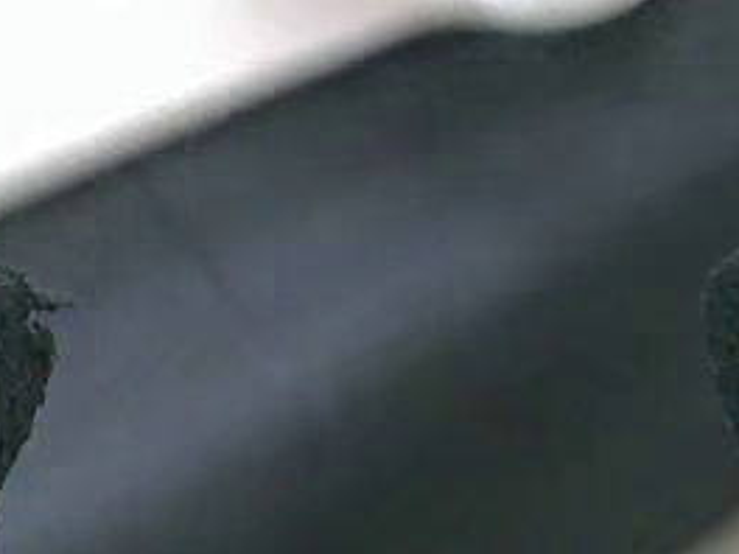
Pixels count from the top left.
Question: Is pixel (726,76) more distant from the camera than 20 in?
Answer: No.

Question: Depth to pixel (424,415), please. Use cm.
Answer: 19.3 cm.

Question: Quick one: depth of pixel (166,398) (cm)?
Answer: 18.5 cm.

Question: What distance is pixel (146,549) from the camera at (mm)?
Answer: 178 mm.

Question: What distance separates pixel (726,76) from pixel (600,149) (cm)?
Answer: 3.0 cm.

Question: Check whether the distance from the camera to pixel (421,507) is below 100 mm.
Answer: No.

